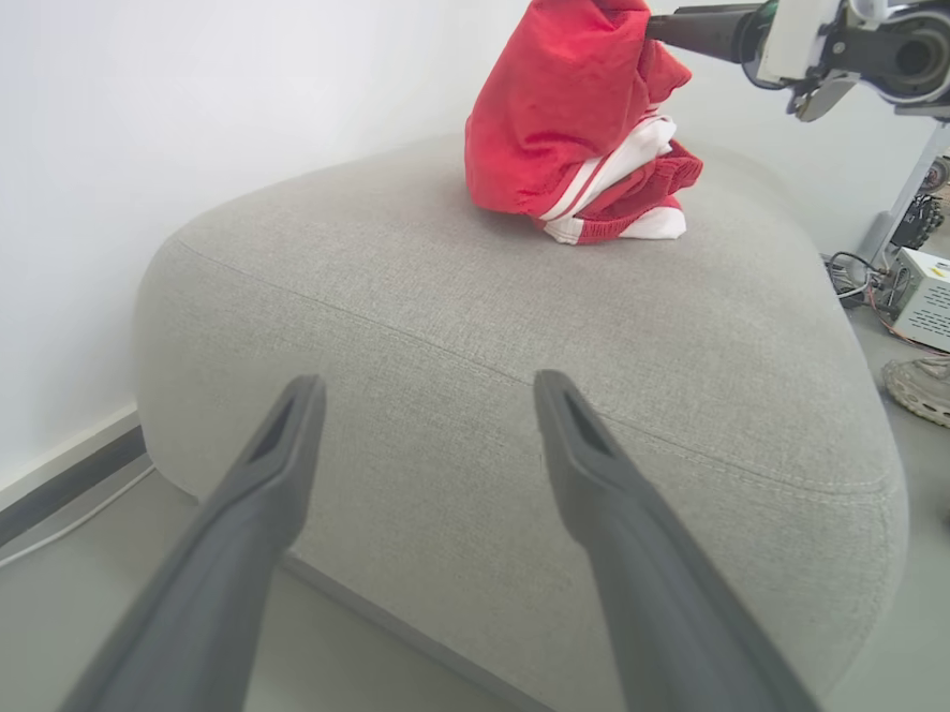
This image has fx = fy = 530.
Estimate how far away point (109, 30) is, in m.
0.445
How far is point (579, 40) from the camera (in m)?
0.324
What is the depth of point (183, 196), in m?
0.597
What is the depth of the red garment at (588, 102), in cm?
37.3
